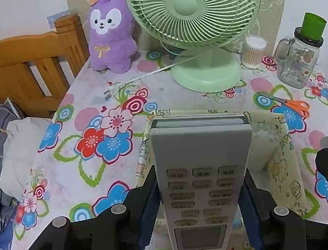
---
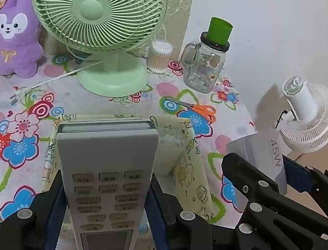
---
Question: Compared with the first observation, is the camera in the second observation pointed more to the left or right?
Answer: right

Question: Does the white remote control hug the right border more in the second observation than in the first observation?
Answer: no

